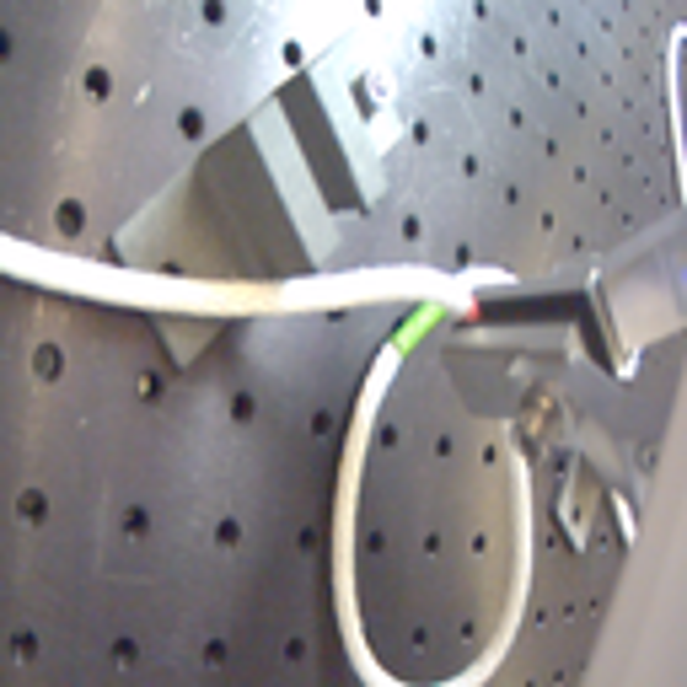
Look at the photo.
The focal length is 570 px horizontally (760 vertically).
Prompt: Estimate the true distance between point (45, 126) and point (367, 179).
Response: 7.4 cm

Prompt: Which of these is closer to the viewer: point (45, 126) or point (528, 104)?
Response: Point (45, 126) is in front.

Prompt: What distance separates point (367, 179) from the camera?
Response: About 12.8 cm.

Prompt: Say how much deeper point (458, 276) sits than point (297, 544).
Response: 3.3 cm, approximately.

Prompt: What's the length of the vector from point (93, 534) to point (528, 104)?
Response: Just about 19.4 cm.

